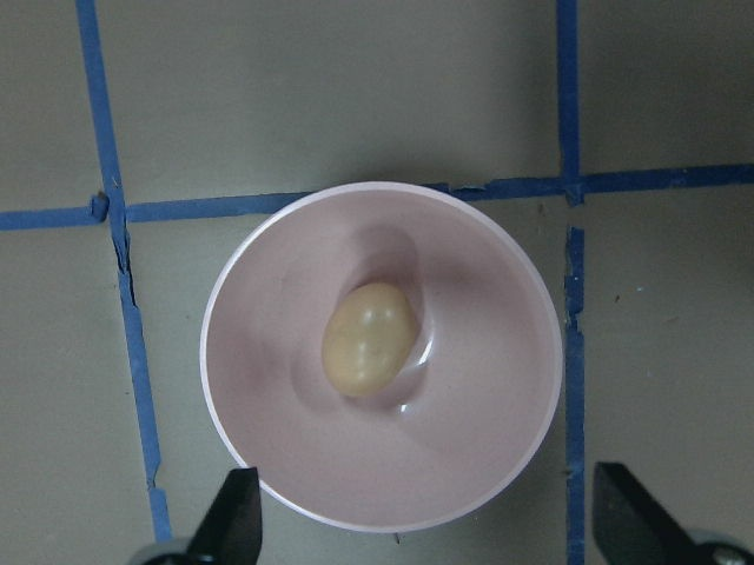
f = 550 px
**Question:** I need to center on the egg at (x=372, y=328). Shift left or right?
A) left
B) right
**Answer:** A

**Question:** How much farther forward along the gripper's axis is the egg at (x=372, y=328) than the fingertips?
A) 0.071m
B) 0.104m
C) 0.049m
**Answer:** B

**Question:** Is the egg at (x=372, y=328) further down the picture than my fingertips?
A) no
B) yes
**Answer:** A

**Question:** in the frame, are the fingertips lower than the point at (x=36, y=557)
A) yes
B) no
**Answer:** B

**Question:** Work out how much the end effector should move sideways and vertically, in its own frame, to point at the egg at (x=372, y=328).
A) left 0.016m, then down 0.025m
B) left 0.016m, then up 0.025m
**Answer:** B

